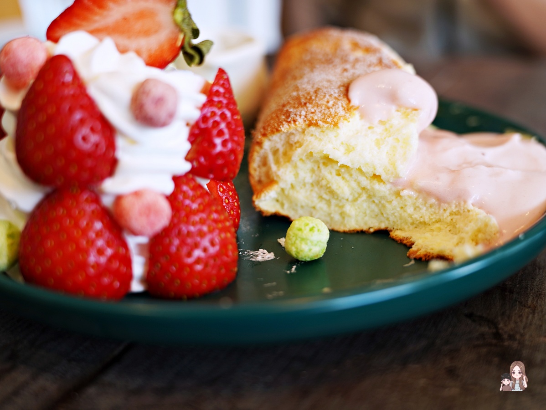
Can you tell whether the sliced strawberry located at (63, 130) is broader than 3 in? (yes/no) no
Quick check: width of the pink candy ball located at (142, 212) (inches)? 0.7 in
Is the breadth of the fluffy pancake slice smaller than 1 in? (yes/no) no
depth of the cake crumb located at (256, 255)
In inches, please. 9.8 in
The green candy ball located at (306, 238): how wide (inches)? 0.6 in
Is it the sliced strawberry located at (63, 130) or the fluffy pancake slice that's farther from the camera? the fluffy pancake slice
